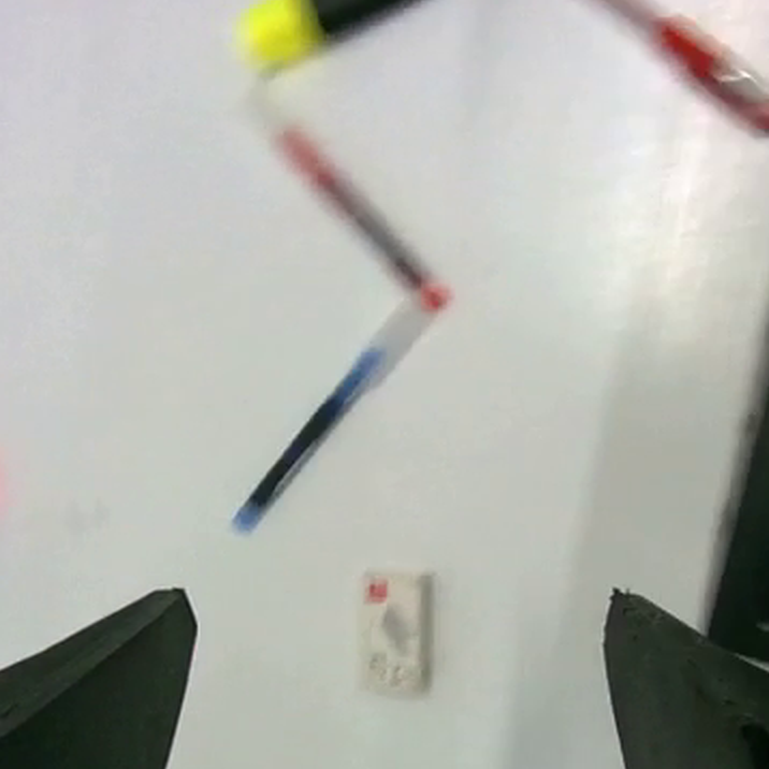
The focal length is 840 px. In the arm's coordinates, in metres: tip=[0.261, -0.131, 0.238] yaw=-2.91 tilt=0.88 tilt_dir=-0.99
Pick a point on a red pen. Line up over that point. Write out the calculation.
Red pen: pixel (709, 65)
Spot straight below the gripper: (617, 517)
Error right in the image: about 0.038 m
Error up in the image: about 0.183 m
Image right, in the arm's axes = (cos(yaw), sin(yaw)) = (cos(-2.91), sin(-2.91)) = (-0.973, -0.230)
Image up, in the arm's axes = (-sin(yaw), cos(yaw)) = (0.230, -0.973)
Move = error right * image right + error up * image up = 0.038 * (-0.973, -0.230) + 0.183 * (0.230, -0.973) = (0.005, -0.187) m
Target = tip + move = (0.261, -0.131) + (0.005, -0.187) = (0.266, -0.318) m
Distance to move = sqrt(0.005^2 + (-0.187)^2) = 0.187 m
Already lined up (within 0.02 m)? 0.187 >= 0.02, so no
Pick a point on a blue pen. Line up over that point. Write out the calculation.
Blue pen: pixel (409, 323)
Spot straight below the gripper: (617, 517)
Error right in the image: about -0.094 m
Error up in the image: about 0.089 m
Image right, in the arm's axes = (cos(yaw), sin(yaw)) = (cos(-2.91), sin(-2.91)) = (-0.973, -0.230)
Image up, in the arm's axes = (-sin(yaw), cos(yaw)) = (0.230, -0.973)
Move = error right * image right + error up * image up = -0.094 * (-0.973, -0.230) + 0.089 * (0.230, -0.973) = (0.112, -0.065) m
Target = tip + move = (0.261, -0.131) + (0.112, -0.065) = (0.373, -0.196) m
Distance to move = sqrt(0.112^2 + (-0.065)^2) = 0.129 m
Already lined up (within 0.02 m)? 0.129 >= 0.02, so no
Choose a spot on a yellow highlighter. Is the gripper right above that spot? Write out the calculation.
Yellow highlighter: pixel (288, 24)
Spot straight below the gripper: (617, 517)
Error right in the image: about -0.144 m
Error up in the image: about 0.225 m
Image right, in the arm's axes = (cos(yaw), sin(yaw)) = (cos(-2.91), sin(-2.91)) = (-0.973, -0.230)
Image up, in the arm's axes = (-sin(yaw), cos(yaw)) = (0.230, -0.973)
Move = error right * image right + error up * image up = -0.144 * (-0.973, -0.230) + 0.225 * (0.230, -0.973) = (0.192, -0.186) m
Target = tip + move = (0.261, -0.131) + (0.192, -0.186) = (0.453, -0.317) m
Distance to move = sqrt(0.192^2 + (-0.186)^2) = 0.267 m
Lined up (within 0.02 m)? 0.267 >= 0.02, so no
